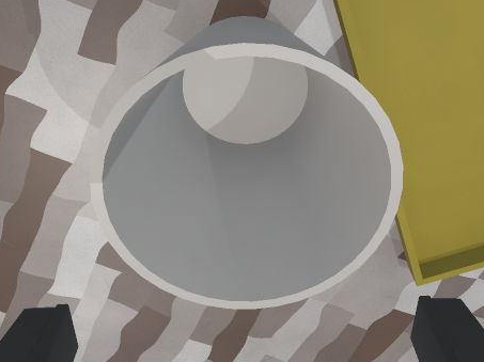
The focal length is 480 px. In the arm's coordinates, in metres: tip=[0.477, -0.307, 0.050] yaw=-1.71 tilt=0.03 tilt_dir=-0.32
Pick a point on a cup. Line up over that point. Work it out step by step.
Cup: pixel (246, 170)
Where the gripper would land: (242, 92)
Offset right in the picture ~ 0.001 m
Offset up in the picture ~ -0.026 m
Picture right, in the arm's axes = (cos(yaw), sin(yaw)) = (cos(-1.71), sin(-1.71)) = (-0.139, -0.990)
Picture up, in the arm's axes = (-sin(yaw), cos(yaw)) = (0.990, -0.139)
Move = offset right * picture right + offset up * picture up = 0.001 * (-0.139, -0.990) + (-0.026) * (0.990, -0.139) = (-0.026, 0.003) m
New position = tip + move = (0.477, -0.307) + (-0.026, 0.003) = (0.451, -0.304) m
Distance to move = sqrt((-0.026)**2 + 0.003**2) = 0.026 m
Lined up before moving (within 0.02 m)? 0.026 >= 0.02, so no
